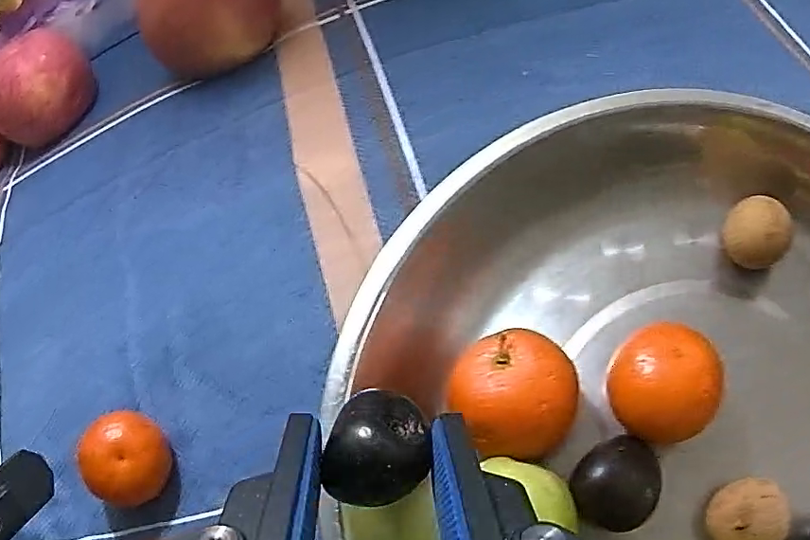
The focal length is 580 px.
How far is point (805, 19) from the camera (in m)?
0.208
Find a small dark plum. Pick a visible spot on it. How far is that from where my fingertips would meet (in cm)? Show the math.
Where the fingertips would meet: pixel (373, 441), depth ~ 12.9 cm
Small dark plum: pixel (379, 453), depth ~ 11.7 cm
Ahead = object depth - fingertip depth = 11.7 - 12.9 = -1.2 cm
Right of the fingertips ~ 0.1 cm
Down from the fingertips ~ -0.1 cm
Total distance = sqrt(ahead**2 + right**2 + down**2) = sqrt((-1.2)**2 + 0.1**2 + (-0.1)**2) = 1.2 cm
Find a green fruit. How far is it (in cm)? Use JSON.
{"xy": [553, 505], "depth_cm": 14.2}
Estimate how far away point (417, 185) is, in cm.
22.3
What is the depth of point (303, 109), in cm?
26.1
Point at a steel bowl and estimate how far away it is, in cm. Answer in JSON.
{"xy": [647, 167], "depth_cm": 19.0}
